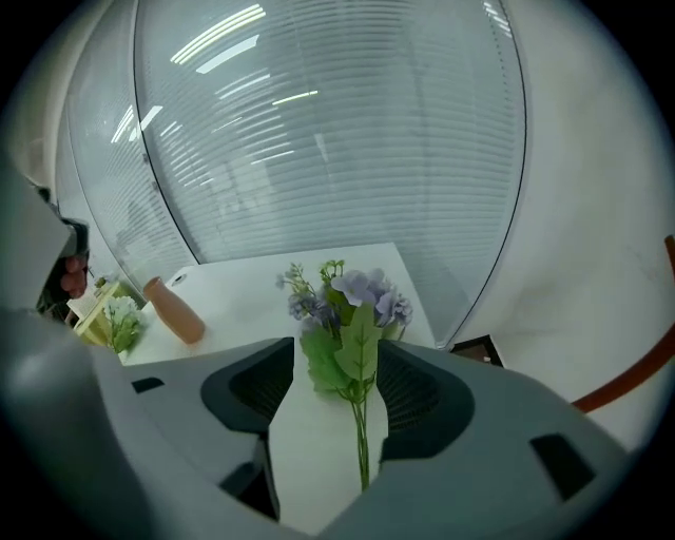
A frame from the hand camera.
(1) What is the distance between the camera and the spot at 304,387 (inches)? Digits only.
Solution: 7
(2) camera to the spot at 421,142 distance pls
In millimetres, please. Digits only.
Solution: 269
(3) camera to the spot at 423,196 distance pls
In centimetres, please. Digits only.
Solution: 34
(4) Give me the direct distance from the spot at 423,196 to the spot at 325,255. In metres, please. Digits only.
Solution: 0.29
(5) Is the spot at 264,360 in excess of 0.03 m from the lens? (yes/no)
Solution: Yes.
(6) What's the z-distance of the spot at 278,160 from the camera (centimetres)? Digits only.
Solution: 32
